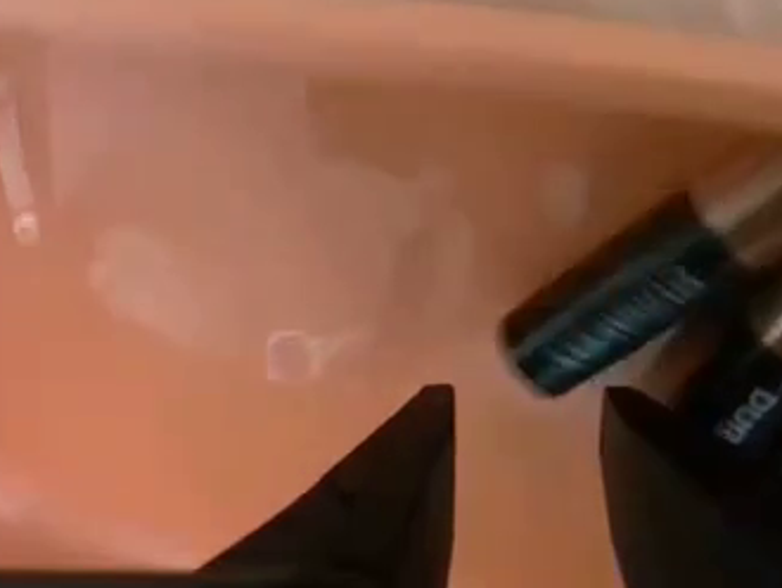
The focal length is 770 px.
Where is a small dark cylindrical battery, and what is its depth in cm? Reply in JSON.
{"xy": [671, 266], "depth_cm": 10.3}
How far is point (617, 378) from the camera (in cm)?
12.0
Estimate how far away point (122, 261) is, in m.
0.14
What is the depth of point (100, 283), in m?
0.14
